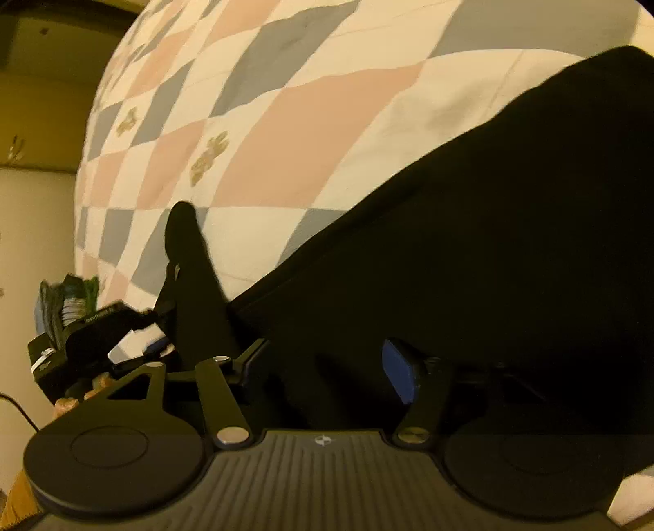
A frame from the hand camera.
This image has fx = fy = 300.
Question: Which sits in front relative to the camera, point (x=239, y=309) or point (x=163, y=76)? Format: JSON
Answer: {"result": "point (x=239, y=309)"}

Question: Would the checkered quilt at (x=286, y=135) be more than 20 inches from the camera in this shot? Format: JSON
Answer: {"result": false}

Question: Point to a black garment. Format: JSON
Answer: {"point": [470, 253]}

